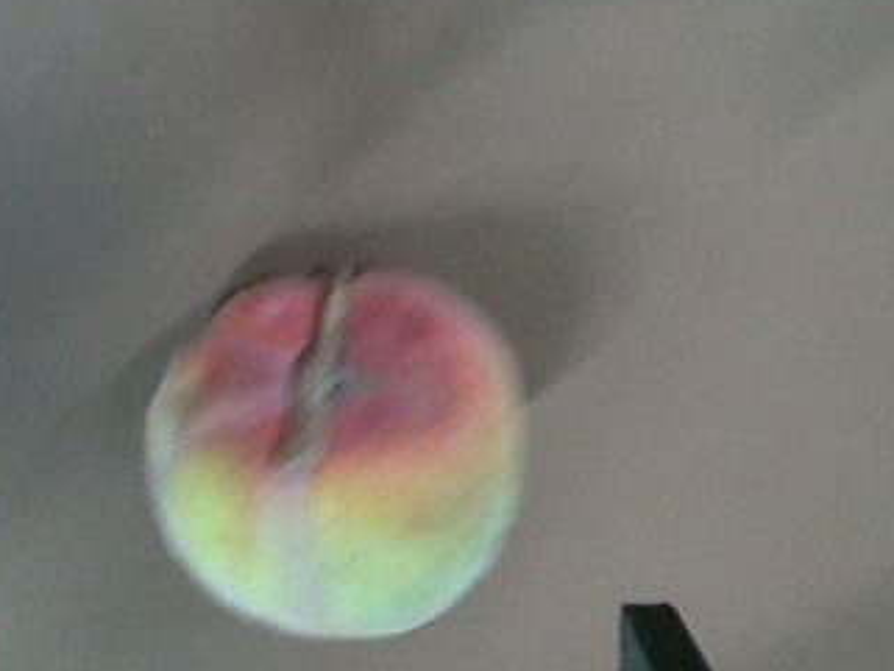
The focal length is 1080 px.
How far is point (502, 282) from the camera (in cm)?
26.4
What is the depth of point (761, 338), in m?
0.28
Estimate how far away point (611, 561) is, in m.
0.32
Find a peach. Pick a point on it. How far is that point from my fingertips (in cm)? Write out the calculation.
Where the fingertips would meet: pixel (303, 625), depth: about 16.4 cm
Peach: pixel (335, 452), depth: about 21.4 cm
Ahead = object depth - fingertip depth = 21.4 - 16.4 = 5.0 cm
Right of the fingertips: about 0.3 cm
Down from the fingertips: about -1.6 cm
Straight-line distance = sqrt(ahead^2 + right^2 + down^2) = sqrt(5.0^2 + 0.3^2 + (-1.6)^2) = 5.3 cm
